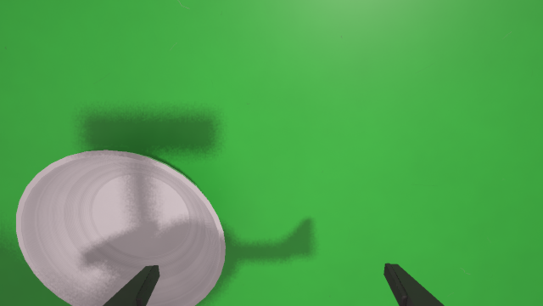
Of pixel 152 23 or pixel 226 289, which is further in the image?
pixel 226 289

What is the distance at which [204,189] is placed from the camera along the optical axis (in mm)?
225

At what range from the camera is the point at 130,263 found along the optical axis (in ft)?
0.779

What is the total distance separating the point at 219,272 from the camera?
0.678 ft

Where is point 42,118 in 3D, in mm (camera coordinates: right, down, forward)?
(-145, -22, 205)

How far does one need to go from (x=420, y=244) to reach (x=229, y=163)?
0.512 ft

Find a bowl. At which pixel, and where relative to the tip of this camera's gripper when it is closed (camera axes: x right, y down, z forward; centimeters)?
[119,229], offset (-10.9, 0.3, 8.7)

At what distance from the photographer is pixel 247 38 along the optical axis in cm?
19.0

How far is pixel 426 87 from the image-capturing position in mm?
202

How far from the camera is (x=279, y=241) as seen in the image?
0.242 metres

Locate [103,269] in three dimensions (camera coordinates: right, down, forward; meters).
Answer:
(-0.120, 0.083, 0.231)

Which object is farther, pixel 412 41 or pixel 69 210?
pixel 69 210

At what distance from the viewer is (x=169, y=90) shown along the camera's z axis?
20.0 centimetres

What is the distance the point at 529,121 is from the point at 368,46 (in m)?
0.120

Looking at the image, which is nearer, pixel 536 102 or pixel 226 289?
pixel 536 102

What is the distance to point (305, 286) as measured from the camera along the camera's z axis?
25.7 centimetres

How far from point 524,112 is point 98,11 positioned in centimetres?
26.8

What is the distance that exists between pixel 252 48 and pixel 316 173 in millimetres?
92
